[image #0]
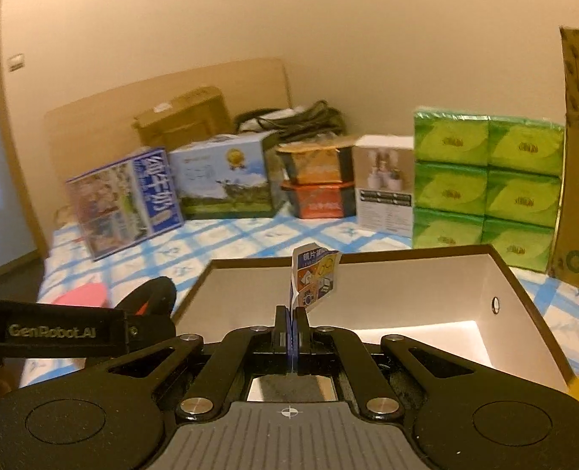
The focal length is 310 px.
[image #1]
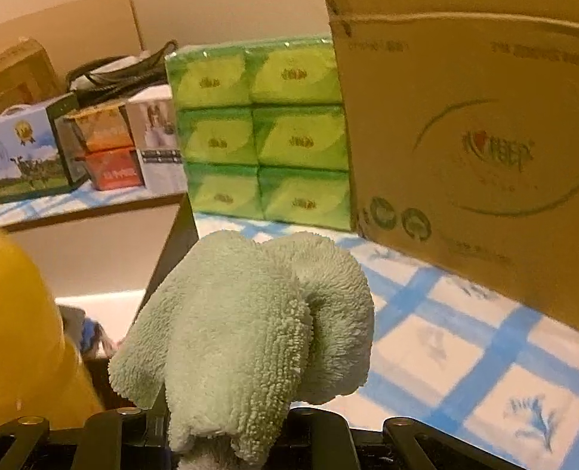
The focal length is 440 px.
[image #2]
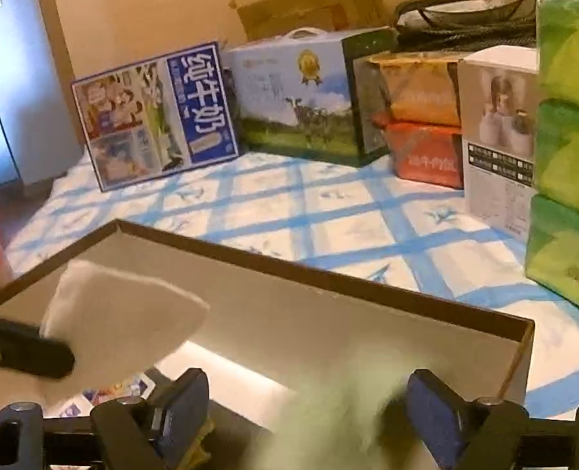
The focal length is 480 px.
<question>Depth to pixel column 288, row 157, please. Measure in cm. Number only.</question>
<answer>82.6</answer>
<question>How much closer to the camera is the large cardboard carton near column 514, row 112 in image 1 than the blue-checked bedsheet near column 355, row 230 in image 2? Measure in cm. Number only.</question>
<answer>20.7</answer>
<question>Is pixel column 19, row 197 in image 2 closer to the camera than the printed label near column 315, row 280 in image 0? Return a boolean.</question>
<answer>false</answer>
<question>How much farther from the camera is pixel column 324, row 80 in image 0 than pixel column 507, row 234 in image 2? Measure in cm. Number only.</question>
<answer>99.7</answer>
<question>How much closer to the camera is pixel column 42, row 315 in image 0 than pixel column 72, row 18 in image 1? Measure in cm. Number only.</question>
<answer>147.1</answer>
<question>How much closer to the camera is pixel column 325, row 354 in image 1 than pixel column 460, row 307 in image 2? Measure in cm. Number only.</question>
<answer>9.9</answer>
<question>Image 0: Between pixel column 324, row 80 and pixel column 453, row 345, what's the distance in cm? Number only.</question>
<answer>145.6</answer>
